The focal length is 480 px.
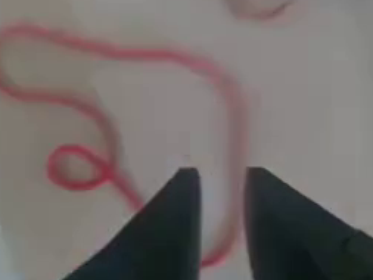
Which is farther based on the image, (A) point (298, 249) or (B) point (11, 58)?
(B) point (11, 58)

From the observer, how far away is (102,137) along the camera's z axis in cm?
16.9

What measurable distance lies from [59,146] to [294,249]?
112 mm

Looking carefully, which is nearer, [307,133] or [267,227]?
[267,227]

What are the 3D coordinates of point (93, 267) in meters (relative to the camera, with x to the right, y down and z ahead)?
(-0.012, 0.016, 0.062)

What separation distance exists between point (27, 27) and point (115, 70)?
0.03 meters

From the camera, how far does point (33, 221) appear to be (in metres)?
0.17

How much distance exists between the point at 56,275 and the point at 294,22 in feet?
0.41

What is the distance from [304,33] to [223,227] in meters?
0.08

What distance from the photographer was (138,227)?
0.246 ft

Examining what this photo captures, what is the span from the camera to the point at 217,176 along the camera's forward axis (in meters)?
0.18

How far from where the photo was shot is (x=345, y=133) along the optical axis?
178mm

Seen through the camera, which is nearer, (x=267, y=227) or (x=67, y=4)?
(x=267, y=227)

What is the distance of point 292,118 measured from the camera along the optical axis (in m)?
0.17

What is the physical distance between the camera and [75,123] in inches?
6.56

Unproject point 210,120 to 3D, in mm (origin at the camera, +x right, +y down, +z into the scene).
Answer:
(8, -7, 171)

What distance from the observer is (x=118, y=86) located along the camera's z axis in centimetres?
16.6

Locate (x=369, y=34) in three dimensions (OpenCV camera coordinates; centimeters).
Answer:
(6.5, -3.8, 17.1)

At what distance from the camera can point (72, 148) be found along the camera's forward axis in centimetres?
16.8

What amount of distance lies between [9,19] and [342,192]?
0.13m
